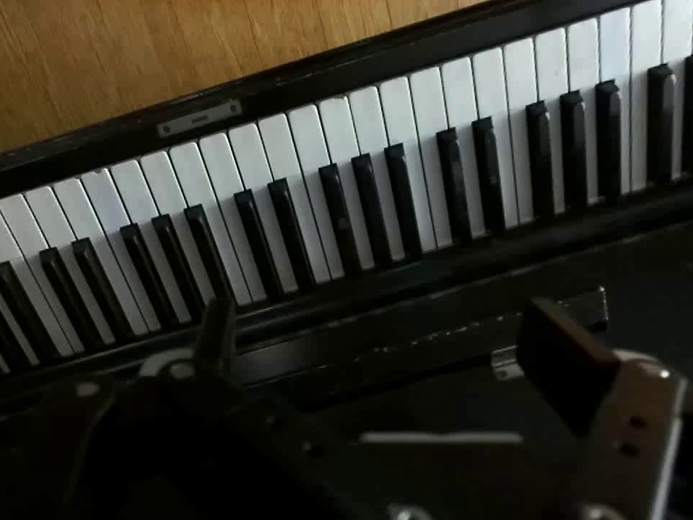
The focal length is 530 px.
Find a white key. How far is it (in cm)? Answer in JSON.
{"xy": [275, 127], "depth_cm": 40.0}
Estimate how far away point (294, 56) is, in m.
1.058
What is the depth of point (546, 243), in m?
0.428
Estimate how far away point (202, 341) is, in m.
0.131
